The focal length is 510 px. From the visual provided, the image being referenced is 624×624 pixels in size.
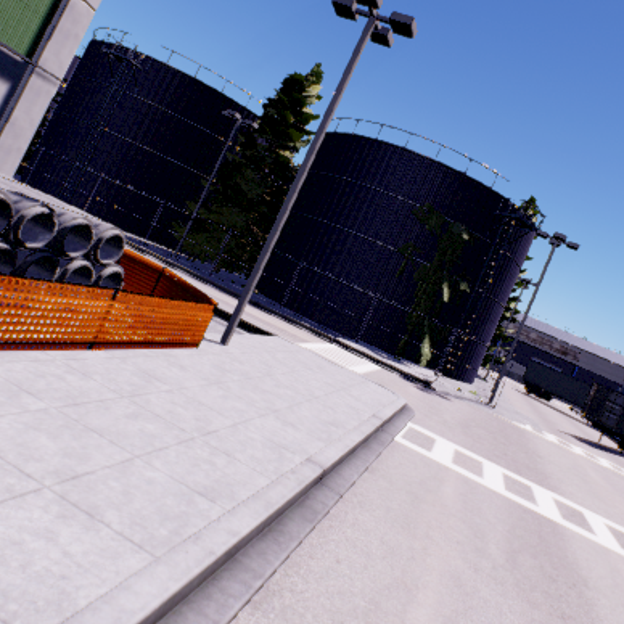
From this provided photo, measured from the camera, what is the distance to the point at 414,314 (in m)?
31.4

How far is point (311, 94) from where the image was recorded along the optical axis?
3584 cm

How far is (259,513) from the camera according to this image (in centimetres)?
608

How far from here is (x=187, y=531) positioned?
5283 millimetres

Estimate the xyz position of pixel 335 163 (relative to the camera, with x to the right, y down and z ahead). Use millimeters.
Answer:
(1718, -10027, 33688)

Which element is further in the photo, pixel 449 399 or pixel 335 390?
pixel 449 399

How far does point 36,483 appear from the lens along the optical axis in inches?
202

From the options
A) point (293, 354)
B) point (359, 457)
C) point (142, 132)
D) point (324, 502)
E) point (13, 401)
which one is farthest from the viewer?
point (142, 132)

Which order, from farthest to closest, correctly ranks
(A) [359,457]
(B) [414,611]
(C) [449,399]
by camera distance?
(C) [449,399], (A) [359,457], (B) [414,611]

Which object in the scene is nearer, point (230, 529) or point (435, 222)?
point (230, 529)

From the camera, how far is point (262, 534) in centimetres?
614

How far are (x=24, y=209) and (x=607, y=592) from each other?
12913mm

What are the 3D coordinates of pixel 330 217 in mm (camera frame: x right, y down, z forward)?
(1373, -6158, 32871)

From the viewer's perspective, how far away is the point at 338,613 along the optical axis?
5406 millimetres

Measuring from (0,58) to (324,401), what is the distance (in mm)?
13152

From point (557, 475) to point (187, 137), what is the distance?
109 ft

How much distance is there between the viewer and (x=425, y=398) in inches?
850

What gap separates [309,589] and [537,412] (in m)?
37.3

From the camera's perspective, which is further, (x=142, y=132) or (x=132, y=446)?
(x=142, y=132)

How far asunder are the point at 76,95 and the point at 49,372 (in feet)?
127

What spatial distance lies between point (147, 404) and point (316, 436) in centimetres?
310

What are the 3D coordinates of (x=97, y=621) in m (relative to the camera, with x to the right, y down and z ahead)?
(-1.36, 2.01, 3.86)

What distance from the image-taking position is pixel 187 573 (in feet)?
15.3
